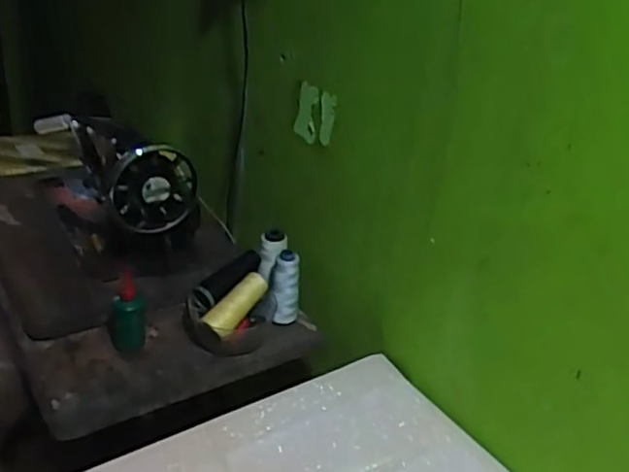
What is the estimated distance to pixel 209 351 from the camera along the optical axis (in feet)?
2.849

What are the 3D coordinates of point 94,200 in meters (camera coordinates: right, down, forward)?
(-0.387, -0.062, 1.131)

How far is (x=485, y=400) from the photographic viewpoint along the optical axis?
750 millimetres

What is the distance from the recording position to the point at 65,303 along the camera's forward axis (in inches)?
34.58

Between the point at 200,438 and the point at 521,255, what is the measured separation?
1.345 ft

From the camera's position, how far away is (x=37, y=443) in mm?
1537

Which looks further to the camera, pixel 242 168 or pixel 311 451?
pixel 242 168

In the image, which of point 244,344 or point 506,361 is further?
point 244,344

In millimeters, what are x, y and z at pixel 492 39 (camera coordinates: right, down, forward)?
(180, -199, 650)

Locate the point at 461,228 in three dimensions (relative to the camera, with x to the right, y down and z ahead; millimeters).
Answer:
(169, -8, 740)

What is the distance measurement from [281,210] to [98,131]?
0.338m

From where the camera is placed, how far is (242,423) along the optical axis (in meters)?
0.753

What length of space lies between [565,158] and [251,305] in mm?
473

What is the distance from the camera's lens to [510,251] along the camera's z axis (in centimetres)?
69.1

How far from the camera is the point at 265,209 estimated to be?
1.165m

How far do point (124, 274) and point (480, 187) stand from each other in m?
0.544

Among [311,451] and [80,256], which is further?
[80,256]

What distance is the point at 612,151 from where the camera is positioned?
0.570m

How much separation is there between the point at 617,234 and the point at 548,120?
0.123 meters

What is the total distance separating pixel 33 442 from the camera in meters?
1.533

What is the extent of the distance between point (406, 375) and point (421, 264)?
156 mm

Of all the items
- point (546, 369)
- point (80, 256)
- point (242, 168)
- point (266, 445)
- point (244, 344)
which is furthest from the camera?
point (242, 168)

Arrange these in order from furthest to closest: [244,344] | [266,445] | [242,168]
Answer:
[242,168] > [244,344] > [266,445]
